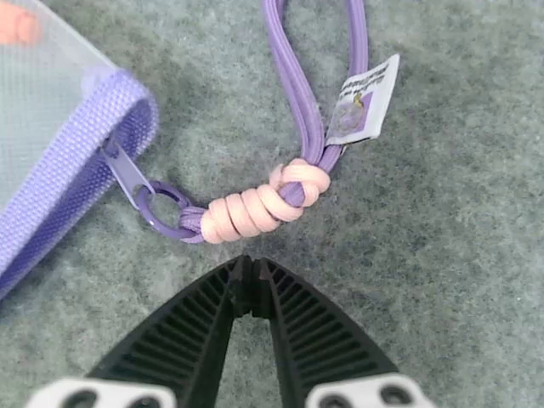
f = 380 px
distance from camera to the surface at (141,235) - 13.8 cm
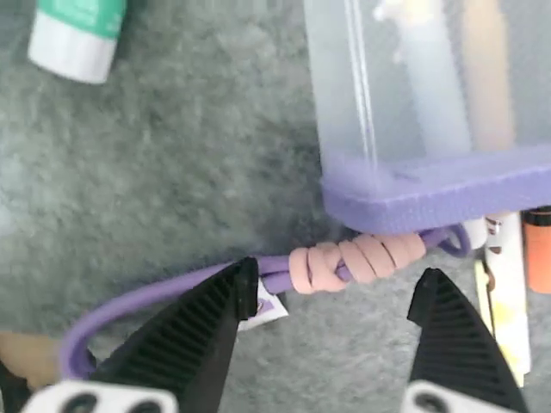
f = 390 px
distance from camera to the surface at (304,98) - 12.5 cm
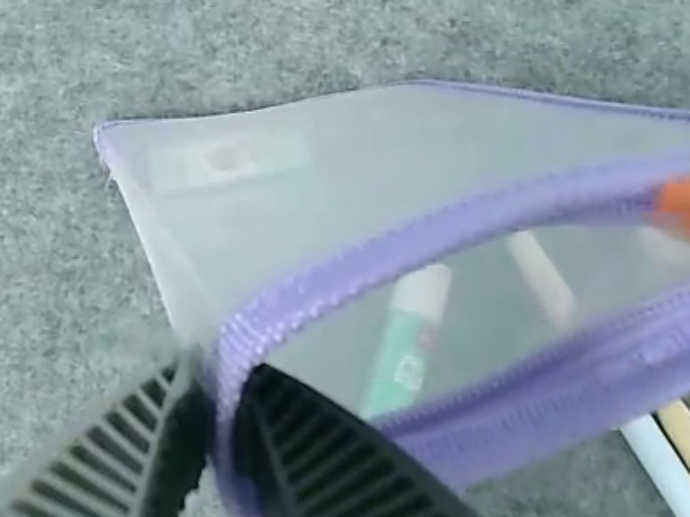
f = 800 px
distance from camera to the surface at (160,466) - 9.9 cm
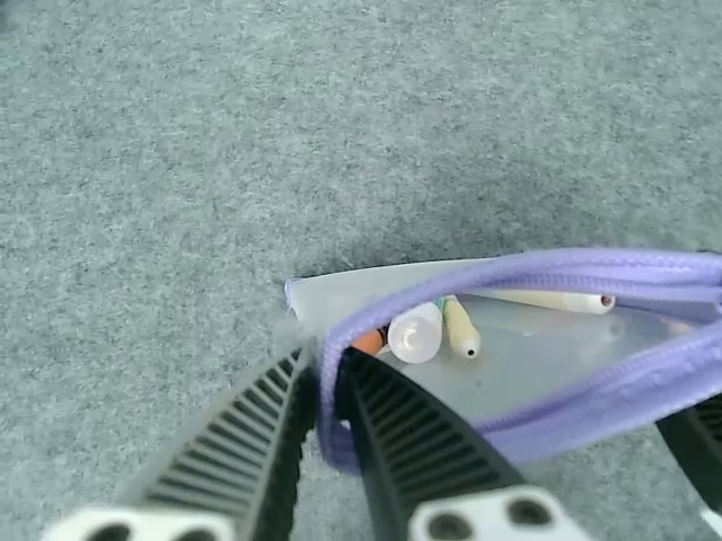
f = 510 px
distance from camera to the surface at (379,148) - 34.5 cm
